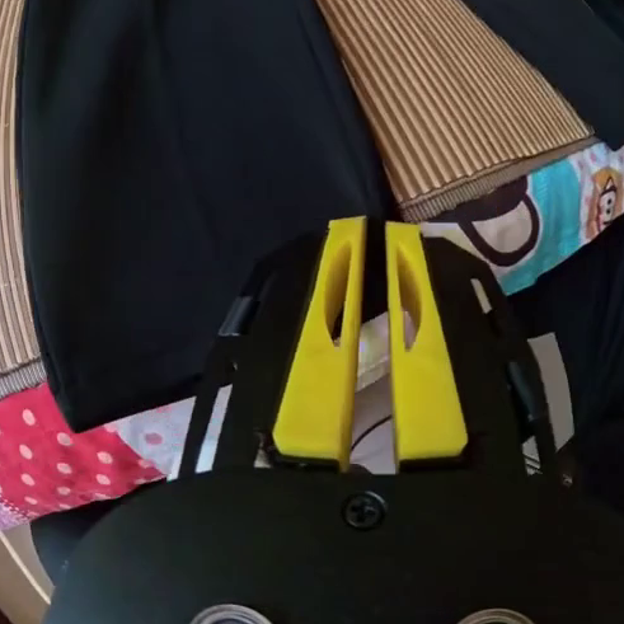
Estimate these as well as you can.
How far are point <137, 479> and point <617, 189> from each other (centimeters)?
approx. 42.1 cm
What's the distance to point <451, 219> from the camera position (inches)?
approx. 7.3 in
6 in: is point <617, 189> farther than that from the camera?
yes
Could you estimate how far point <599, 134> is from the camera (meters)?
approx. 0.213 m
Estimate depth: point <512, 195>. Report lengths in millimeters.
approx. 196 mm
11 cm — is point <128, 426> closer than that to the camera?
no
